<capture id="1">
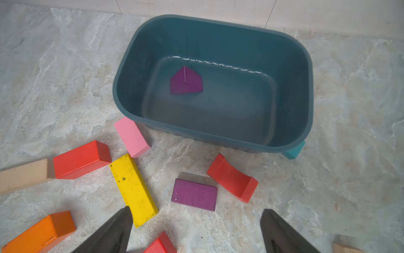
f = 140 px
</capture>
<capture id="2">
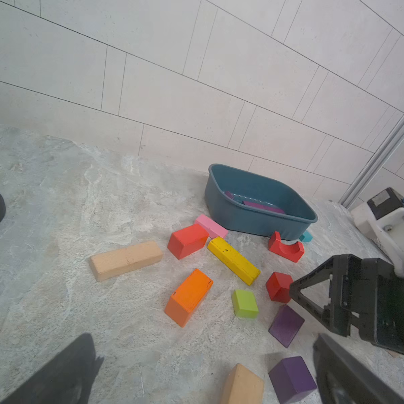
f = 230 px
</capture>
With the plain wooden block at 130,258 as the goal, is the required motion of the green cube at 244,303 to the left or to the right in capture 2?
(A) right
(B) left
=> B
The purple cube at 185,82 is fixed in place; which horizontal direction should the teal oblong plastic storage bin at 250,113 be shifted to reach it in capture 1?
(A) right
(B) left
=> B
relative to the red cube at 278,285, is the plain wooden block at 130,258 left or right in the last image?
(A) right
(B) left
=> B
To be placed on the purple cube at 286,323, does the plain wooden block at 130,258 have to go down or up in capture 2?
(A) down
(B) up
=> A
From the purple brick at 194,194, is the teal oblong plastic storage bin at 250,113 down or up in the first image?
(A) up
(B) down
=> A
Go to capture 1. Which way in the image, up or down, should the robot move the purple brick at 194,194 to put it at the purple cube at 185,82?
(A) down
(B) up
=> B
